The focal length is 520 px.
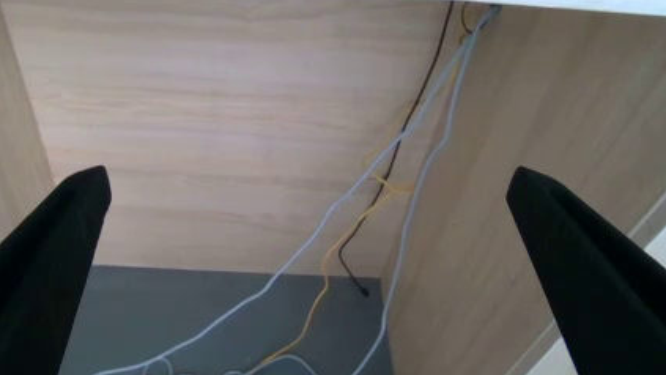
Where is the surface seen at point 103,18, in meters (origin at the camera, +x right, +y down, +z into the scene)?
(-0.367, -0.271, 0.823)

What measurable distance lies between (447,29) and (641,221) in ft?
1.537

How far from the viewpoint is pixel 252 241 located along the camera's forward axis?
1220 millimetres

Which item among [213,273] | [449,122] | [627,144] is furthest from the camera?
[213,273]

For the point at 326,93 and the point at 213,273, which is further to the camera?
the point at 213,273

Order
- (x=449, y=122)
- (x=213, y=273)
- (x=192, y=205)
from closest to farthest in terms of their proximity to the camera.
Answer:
(x=449, y=122)
(x=192, y=205)
(x=213, y=273)

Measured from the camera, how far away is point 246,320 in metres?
1.214

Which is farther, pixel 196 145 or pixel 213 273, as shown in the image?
pixel 213 273

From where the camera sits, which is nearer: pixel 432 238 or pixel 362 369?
pixel 432 238

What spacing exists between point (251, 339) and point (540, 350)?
0.707 metres

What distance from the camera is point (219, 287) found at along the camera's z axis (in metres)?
1.261

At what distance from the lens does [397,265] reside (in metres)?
1.201

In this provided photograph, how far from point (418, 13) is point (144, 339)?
88.2 centimetres

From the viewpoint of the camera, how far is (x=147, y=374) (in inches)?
43.41

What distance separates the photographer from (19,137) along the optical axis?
0.880 meters

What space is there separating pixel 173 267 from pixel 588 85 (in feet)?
3.240

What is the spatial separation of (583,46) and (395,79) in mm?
367

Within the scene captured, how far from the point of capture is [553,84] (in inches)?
26.02

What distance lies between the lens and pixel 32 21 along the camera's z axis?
0.814 metres

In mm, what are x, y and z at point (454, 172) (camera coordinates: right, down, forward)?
(204, -23, 923)

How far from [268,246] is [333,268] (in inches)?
6.80

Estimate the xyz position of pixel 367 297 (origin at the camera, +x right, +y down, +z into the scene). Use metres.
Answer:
(0.085, 0.269, 1.298)

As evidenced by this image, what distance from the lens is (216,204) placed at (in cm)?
112.8
